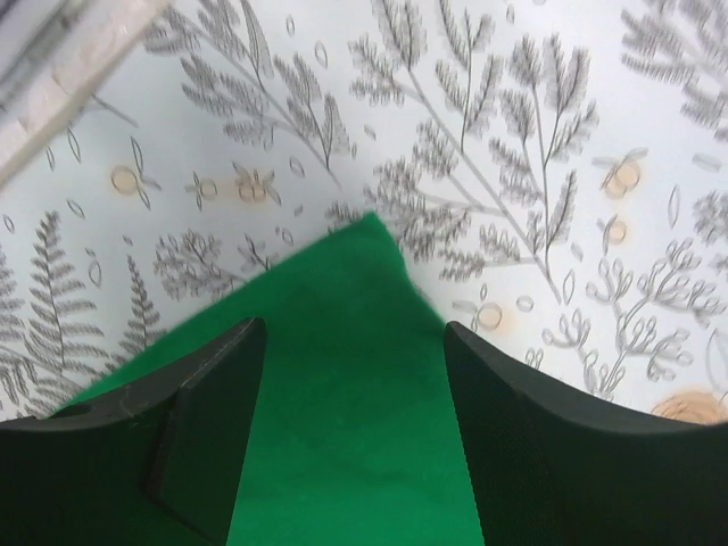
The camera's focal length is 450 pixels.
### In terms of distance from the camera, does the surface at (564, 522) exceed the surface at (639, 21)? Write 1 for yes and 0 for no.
0

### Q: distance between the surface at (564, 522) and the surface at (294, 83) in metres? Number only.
0.138

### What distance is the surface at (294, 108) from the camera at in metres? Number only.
0.147

